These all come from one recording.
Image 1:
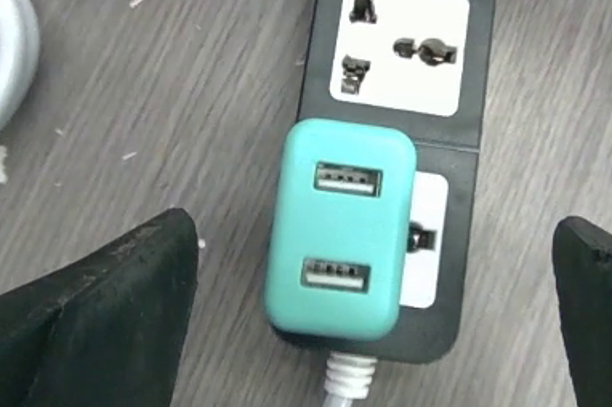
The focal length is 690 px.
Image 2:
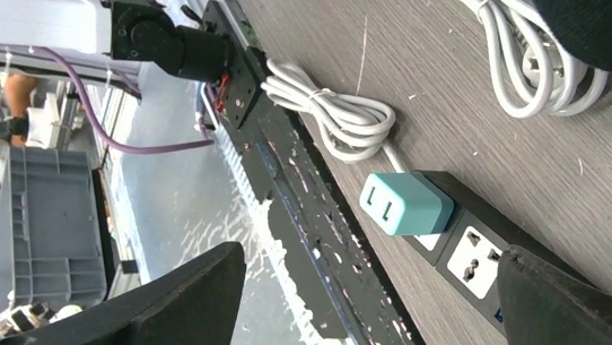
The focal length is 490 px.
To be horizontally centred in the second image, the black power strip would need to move left.
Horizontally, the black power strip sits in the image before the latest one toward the right.
